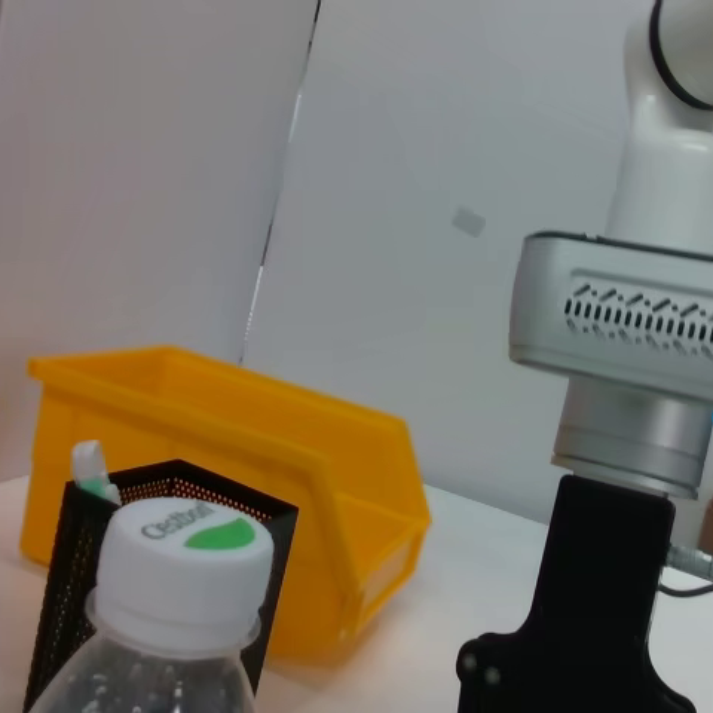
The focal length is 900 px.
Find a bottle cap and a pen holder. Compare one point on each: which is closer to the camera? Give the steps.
Bottle cap: at (183, 572), depth ~ 16.0 cm
Pen holder: at (64, 627), depth ~ 36.9 cm
Depths: 16.0 < 36.9
Closer: bottle cap
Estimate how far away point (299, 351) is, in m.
0.952
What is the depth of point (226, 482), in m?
0.421
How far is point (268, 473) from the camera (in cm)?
47.2
